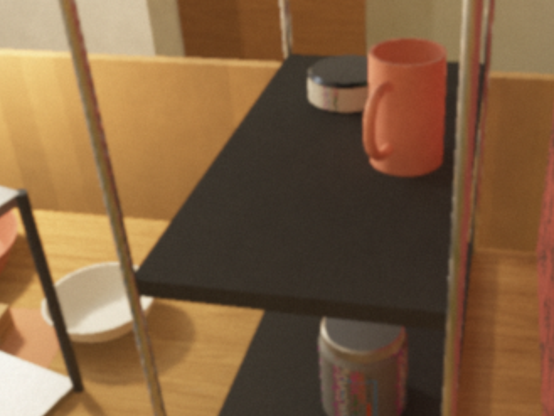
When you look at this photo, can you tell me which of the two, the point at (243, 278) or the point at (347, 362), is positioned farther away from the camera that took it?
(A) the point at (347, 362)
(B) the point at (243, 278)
(A) the point at (347, 362)
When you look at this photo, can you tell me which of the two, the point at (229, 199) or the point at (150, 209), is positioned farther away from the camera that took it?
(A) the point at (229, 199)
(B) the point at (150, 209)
(B) the point at (150, 209)
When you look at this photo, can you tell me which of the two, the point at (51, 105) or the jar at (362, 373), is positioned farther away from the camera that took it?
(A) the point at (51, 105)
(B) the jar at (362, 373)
(A) the point at (51, 105)
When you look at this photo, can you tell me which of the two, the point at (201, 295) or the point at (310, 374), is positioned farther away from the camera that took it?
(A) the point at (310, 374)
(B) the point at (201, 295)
(A) the point at (310, 374)
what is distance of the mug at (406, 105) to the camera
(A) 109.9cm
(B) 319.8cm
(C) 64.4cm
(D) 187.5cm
(C) 64.4cm
